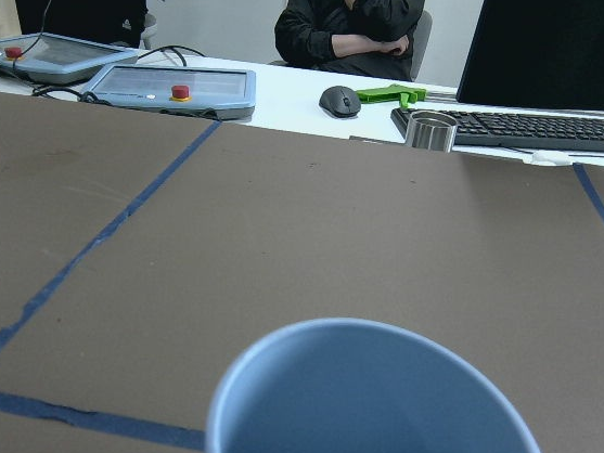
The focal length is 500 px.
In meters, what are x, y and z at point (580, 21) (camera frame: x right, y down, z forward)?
(0.314, -0.232, 0.559)

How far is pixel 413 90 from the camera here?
1058mm

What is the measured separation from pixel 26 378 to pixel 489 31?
1.789 feet

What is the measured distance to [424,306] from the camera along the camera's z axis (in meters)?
0.33

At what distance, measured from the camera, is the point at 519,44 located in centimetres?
56.6

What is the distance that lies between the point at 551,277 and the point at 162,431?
286 mm

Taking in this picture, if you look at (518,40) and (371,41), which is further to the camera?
(371,41)

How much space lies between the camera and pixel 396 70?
1.57m

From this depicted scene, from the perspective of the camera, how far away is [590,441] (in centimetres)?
24.3

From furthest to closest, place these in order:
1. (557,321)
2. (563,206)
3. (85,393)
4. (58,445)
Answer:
1. (563,206)
2. (557,321)
3. (85,393)
4. (58,445)

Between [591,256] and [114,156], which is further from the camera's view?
[114,156]

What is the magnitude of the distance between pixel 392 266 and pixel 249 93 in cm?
63.0

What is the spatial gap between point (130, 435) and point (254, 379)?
0.424ft

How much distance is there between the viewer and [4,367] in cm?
25.9

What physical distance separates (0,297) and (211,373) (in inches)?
5.63

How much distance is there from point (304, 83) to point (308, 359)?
3.355 ft

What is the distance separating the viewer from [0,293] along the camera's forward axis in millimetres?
308

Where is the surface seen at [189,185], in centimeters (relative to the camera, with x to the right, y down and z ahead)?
(-10.0, -3.6, 44.6)

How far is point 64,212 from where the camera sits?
392mm

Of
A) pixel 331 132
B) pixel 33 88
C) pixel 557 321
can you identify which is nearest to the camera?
pixel 557 321

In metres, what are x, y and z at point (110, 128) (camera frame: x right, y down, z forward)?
(-0.206, -0.105, 0.544)

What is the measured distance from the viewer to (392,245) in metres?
0.39

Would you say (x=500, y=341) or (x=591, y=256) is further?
(x=591, y=256)
